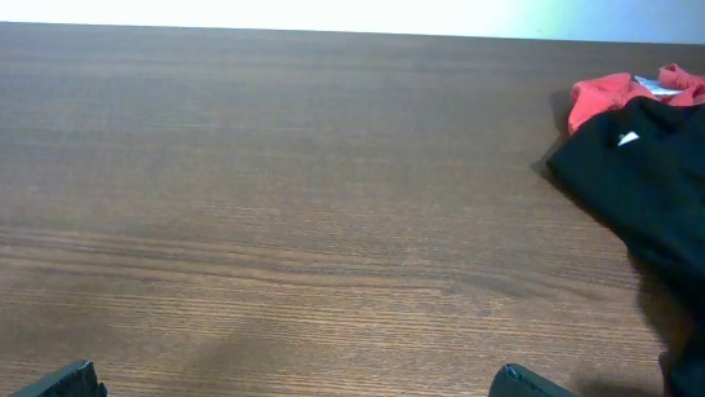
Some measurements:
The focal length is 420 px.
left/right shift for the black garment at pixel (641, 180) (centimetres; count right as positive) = +26
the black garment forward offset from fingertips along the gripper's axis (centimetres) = 23
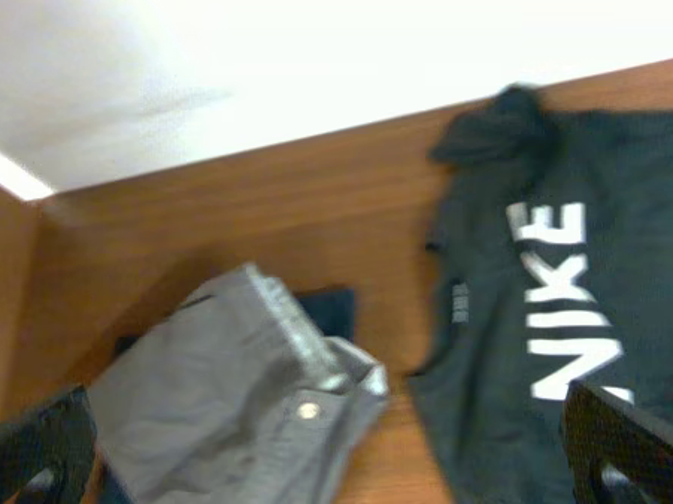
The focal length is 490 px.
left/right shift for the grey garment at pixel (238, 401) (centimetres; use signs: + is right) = -10
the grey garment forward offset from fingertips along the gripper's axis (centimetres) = 31
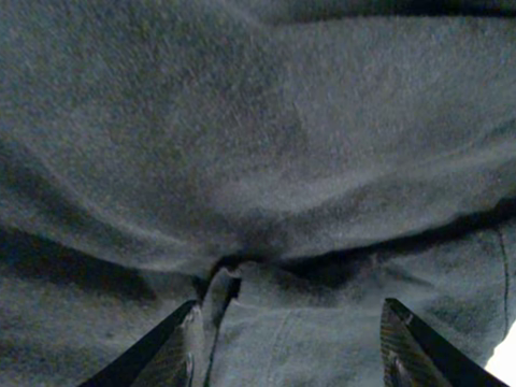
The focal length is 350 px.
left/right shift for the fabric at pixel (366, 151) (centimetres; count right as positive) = +2
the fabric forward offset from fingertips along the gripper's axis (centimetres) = 3
